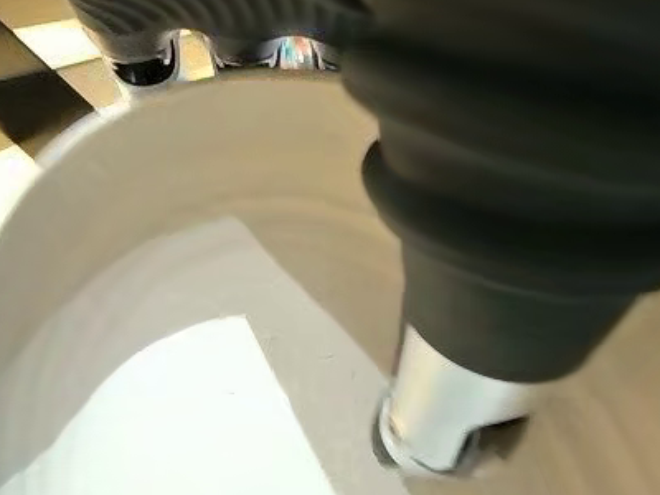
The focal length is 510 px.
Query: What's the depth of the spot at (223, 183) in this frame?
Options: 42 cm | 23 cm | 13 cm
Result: 13 cm
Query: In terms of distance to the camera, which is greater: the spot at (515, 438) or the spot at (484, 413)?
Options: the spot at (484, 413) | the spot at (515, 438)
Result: the spot at (515, 438)
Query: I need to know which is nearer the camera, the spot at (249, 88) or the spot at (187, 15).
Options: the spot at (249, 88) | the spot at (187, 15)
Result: the spot at (187, 15)
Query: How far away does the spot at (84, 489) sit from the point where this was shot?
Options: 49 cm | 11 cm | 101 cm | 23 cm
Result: 11 cm
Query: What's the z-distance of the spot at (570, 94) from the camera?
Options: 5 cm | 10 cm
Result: 5 cm
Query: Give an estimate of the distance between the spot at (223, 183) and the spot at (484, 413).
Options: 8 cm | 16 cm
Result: 8 cm
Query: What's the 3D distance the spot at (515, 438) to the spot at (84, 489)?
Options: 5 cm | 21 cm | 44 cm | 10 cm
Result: 10 cm
